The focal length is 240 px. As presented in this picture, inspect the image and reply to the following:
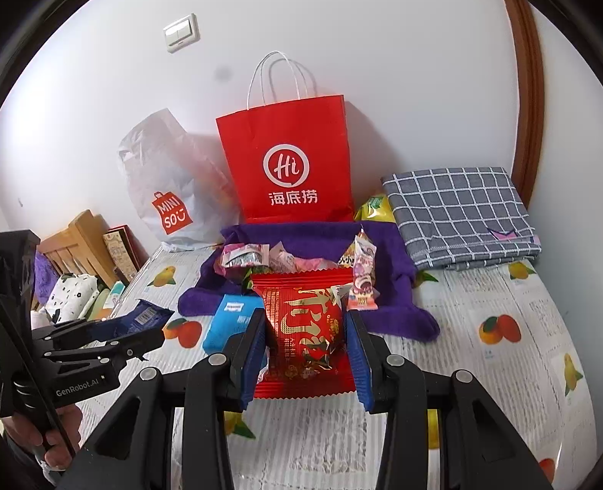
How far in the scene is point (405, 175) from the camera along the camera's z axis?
0.455 metres

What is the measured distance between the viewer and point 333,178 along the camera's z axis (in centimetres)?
41.0

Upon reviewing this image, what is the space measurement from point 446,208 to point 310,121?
1.017 feet

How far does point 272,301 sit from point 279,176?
34.7cm

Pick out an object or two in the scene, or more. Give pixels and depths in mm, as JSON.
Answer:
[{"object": "red packet", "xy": [305, 332], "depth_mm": 103}]

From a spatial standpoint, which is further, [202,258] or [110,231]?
[110,231]

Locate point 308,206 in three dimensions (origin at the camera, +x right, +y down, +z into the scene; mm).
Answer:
(14, -74, 452)

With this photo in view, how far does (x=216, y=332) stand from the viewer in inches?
9.98

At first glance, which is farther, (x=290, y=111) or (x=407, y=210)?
(x=407, y=210)

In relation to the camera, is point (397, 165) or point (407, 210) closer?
point (407, 210)

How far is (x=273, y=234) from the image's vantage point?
484 mm

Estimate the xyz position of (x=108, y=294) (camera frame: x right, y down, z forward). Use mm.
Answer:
(-832, 198, 742)

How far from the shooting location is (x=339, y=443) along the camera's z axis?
0.576 feet

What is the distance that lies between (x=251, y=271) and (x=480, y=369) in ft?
1.134

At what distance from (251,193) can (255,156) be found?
0.080 metres

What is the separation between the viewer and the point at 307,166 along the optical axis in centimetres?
40.2

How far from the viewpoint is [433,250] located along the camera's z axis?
345mm

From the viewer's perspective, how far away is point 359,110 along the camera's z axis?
42.3cm
